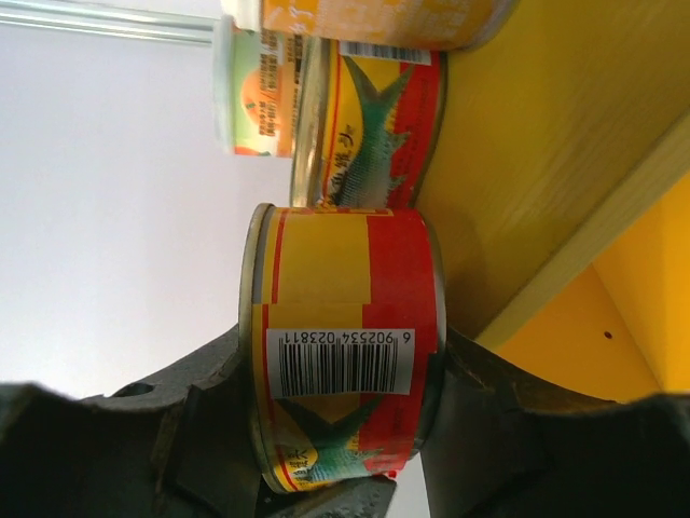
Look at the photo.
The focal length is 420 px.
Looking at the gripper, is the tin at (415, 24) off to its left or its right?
Right, as far as I can tell.

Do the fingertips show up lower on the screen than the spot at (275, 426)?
No.

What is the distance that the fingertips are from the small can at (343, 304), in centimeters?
My estimate: 5.4 cm.

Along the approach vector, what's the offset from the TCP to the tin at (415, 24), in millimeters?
Around 38 mm to go.

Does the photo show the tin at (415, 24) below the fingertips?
No.

